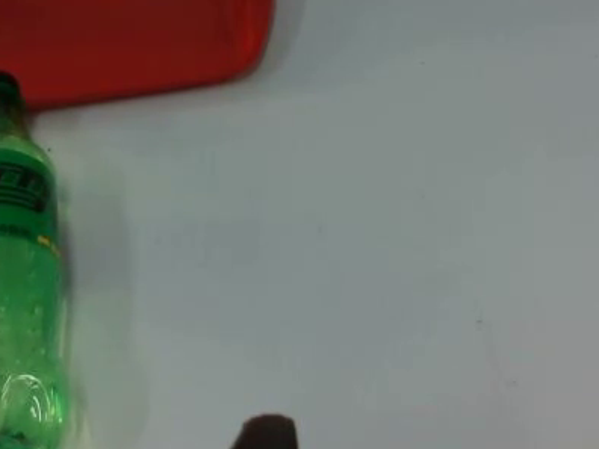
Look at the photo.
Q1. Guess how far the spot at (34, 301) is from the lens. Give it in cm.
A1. 43.5 cm

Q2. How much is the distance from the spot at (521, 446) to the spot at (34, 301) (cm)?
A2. 23.4 cm

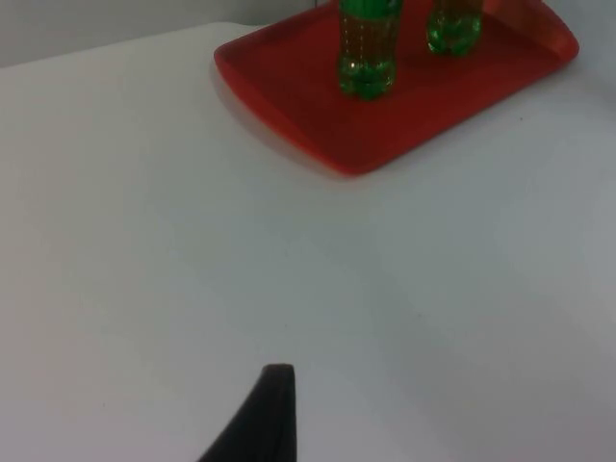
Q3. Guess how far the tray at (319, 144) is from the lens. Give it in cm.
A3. 56.7 cm

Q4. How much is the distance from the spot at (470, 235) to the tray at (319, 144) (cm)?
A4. 16.6 cm

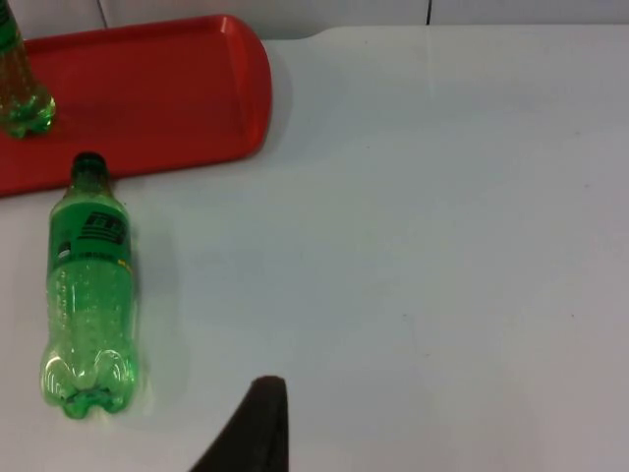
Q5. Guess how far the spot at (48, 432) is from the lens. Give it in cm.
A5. 41.5 cm

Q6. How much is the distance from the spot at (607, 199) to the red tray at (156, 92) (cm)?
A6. 46.5 cm

